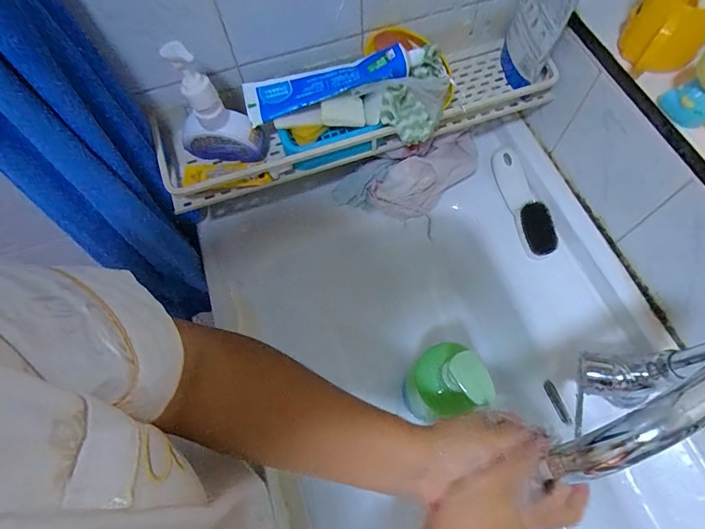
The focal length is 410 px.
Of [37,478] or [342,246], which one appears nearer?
[37,478]

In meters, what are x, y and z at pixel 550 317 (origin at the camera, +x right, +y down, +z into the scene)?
(0.255, 0.068, 0.524)

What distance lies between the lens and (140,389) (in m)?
0.245

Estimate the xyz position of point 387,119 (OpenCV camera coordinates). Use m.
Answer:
(0.039, -0.163, 0.456)

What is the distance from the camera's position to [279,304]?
23.02 inches

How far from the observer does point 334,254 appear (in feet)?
1.892

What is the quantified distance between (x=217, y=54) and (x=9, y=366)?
1.237ft

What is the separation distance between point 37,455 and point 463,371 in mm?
325

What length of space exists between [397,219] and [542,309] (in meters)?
0.224

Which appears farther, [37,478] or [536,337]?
[536,337]

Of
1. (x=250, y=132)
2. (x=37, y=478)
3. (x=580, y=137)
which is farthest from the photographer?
(x=580, y=137)

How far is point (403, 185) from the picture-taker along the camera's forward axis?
52.9 centimetres

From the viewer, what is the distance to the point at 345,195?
56.6cm

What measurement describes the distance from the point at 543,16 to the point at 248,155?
364mm

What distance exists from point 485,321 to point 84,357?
1.601ft

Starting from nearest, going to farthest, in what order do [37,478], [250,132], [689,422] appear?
[37,478] → [689,422] → [250,132]

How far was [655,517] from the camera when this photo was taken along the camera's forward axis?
1.456 feet

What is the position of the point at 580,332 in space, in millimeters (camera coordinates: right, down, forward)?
(283, 84, 505)

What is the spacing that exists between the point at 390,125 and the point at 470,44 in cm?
19.0

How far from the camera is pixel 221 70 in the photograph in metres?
0.460

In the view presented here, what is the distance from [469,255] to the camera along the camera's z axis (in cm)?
56.7

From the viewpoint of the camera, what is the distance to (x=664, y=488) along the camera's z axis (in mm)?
446
